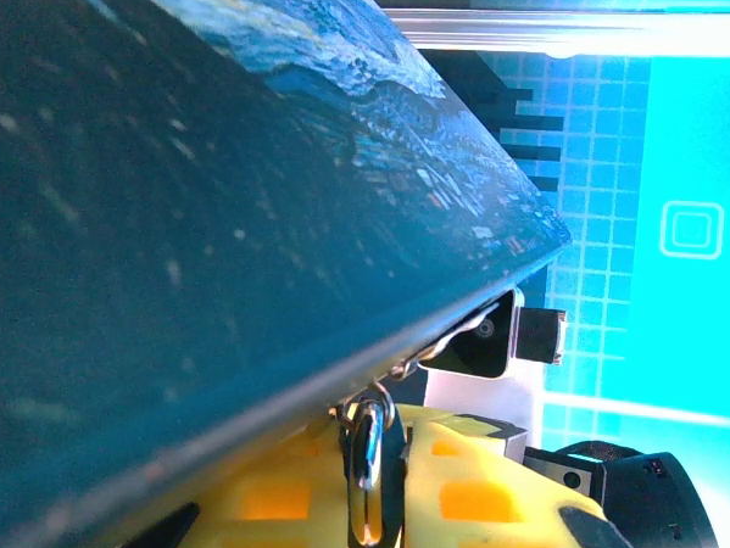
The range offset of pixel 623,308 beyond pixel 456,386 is 0.422 metres.
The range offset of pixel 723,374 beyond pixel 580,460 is 0.424 metres.
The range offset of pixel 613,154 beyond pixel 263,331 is 0.598 metres.
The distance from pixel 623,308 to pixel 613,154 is 0.212 metres.
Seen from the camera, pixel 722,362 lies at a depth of 0.605 metres.
